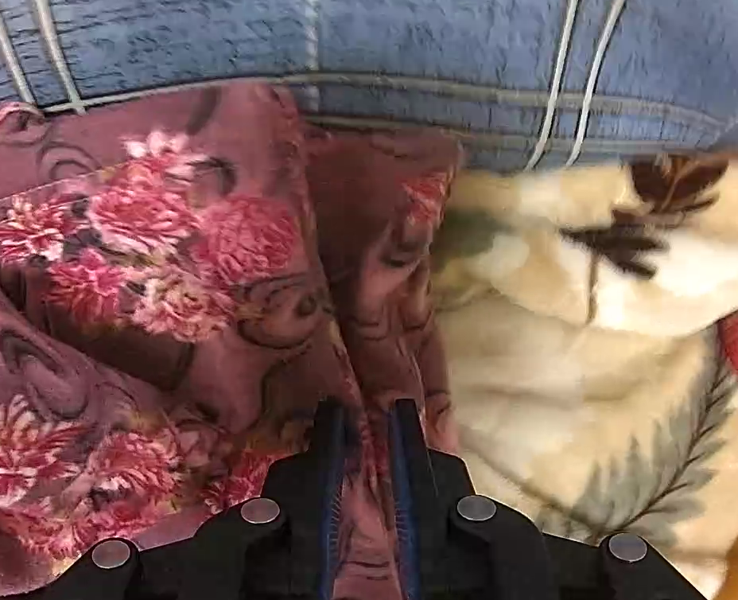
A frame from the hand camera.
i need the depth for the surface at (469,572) 2.4 in.
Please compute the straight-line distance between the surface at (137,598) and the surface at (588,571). 2.4 in.
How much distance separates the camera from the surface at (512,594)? 2.0 in.
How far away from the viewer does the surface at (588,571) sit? 2.2 in.
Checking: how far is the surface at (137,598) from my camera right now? 2.0 in.
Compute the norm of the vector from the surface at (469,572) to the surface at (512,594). 0.4 in.
